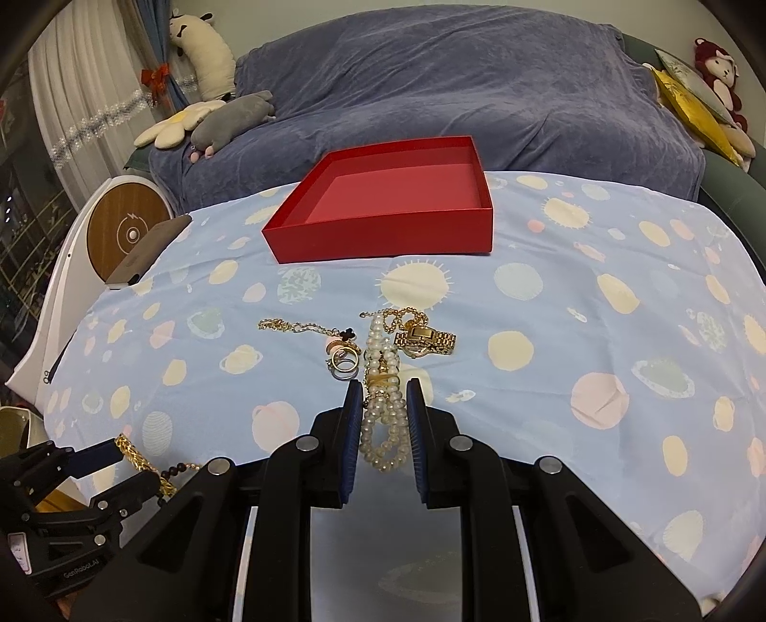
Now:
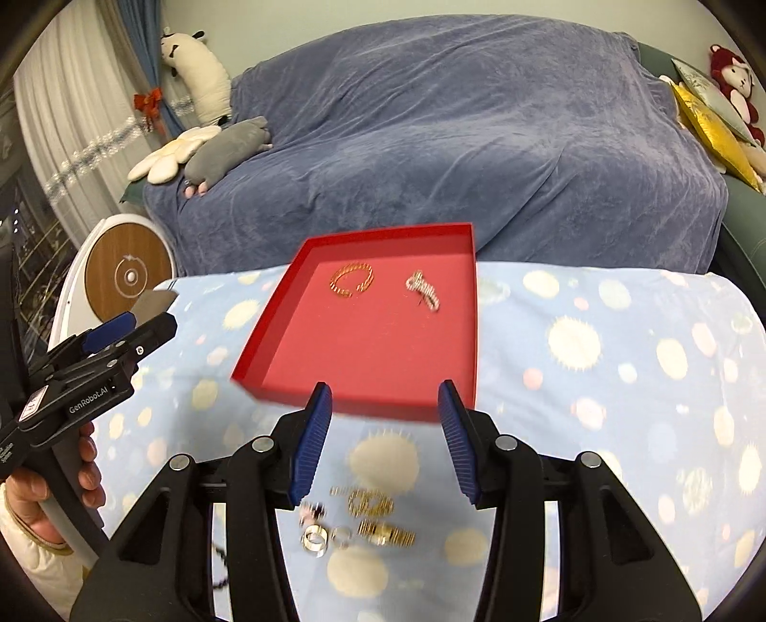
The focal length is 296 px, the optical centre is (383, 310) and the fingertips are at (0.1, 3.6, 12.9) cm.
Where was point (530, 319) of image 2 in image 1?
[526, 198]
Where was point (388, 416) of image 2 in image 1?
[412, 253]
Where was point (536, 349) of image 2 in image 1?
[535, 213]
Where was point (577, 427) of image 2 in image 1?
[583, 257]
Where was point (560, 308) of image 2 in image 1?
[550, 194]
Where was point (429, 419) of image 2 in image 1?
[451, 251]
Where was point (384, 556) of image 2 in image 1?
[426, 367]
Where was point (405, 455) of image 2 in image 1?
[433, 275]
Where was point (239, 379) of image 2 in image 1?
[275, 227]
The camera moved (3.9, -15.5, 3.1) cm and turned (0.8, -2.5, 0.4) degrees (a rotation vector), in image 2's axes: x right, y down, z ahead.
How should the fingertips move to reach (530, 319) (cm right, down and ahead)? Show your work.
Match in image 1: (526, 198)
Lens distortion: too large to triangulate
Estimated depth ~ 29.9 cm
Right of the camera ~ 16.3 cm
Down from the camera ~ 0.9 cm
From the fingertips = (right, down, depth) - fingertips = (16.3, 0.9, 29.9) - (0.1, 3.6, 12.9) = (16.2, -2.7, 17.0) cm
If I closed now, would that point be between the fingertips? no
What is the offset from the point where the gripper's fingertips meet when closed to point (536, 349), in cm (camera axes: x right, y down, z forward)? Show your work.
Match in image 1: (535, 213)
Lens distortion: too large to triangulate
Estimated depth ~ 27.3 cm
Right of the camera ~ 15.8 cm
Down from the camera ~ 3.9 cm
From the fingertips = (right, down, depth) - fingertips = (15.8, 3.9, 27.3) - (0.1, 3.6, 12.9) = (15.7, 0.3, 14.4) cm
If I closed now, would that point be between the fingertips? no
